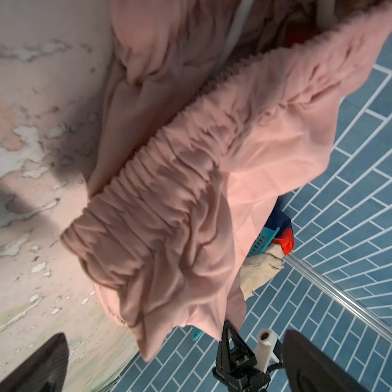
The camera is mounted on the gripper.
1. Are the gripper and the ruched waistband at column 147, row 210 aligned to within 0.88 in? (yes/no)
No.
